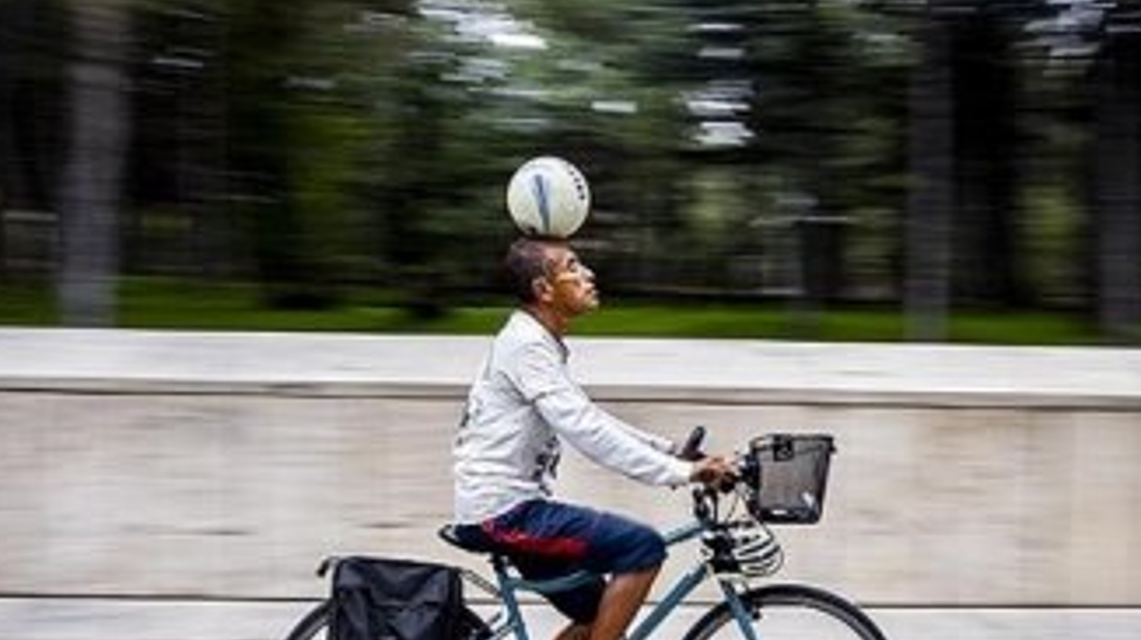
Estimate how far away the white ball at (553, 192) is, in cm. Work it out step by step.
Opposite edges: (505, 197), (590, 197)
Physical span ≈ 23.7 cm
Span in pixels = 590 − 505 = 85 px
Focal length ≈ 1530 px
Distance = focal length × physical span / span in pixels = 1530 × 23.7 / 85 = 426.6 cm
